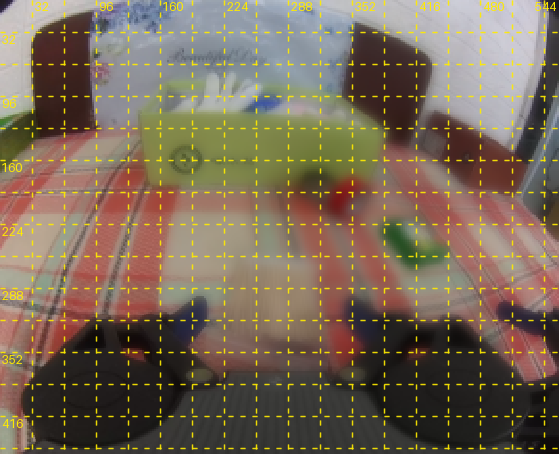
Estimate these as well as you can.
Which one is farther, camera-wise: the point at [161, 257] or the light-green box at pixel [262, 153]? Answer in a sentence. Checking the point at [161, 257] against the light-green box at pixel [262, 153], the farther from the camera turns out to be the light-green box at pixel [262, 153].
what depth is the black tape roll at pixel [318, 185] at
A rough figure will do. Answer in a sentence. From where the picture was taken, the black tape roll at pixel [318, 185] is about 28 centimetres away.
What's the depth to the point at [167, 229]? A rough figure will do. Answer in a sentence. From where the picture was taken, the point at [167, 229] is about 22 centimetres away.
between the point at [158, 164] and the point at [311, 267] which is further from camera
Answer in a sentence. From the camera's viewpoint, the farther of the point at [158, 164] and the point at [311, 267] is the point at [158, 164].
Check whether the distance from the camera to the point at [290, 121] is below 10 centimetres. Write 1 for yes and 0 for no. 0
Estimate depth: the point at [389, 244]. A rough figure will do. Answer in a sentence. The photo places the point at [389, 244] at a depth of 26 centimetres.
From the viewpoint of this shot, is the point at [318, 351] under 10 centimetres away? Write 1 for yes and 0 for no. 0
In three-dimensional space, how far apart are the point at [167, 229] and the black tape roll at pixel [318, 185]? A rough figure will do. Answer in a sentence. In the real scene, the point at [167, 229] and the black tape roll at pixel [318, 185] are separated by 16 centimetres, point to point.
